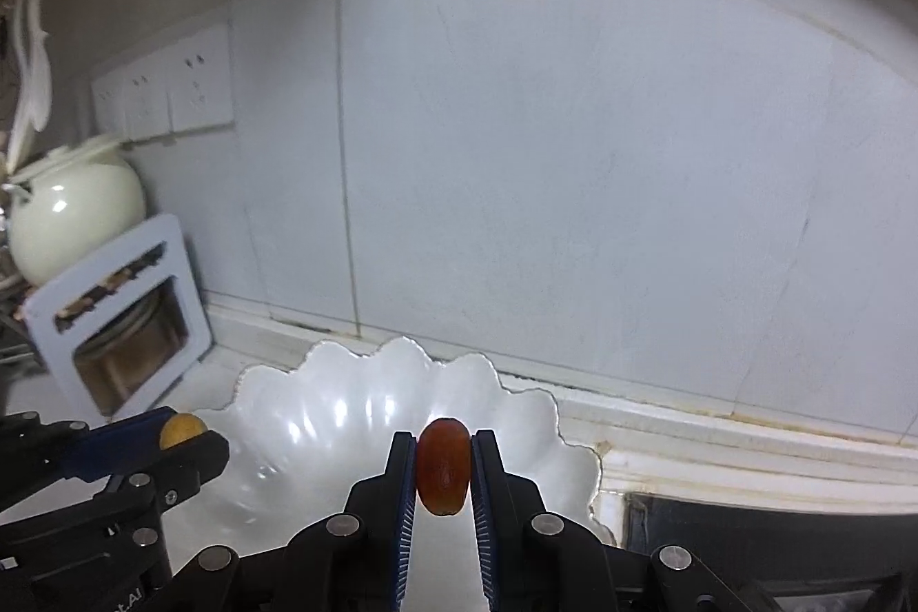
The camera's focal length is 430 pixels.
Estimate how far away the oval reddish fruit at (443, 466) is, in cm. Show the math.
Real span ≈ 2.9 cm
Edges: (443, 417), (443, 515)
Apparent span = 515 - 417 = 98 px
Distance from the camera = focal length · real span / apparent span = 430 · 2.9 / 98 = 12.7 cm
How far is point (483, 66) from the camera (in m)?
0.23
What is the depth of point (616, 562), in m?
0.07
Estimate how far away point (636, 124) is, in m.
0.22
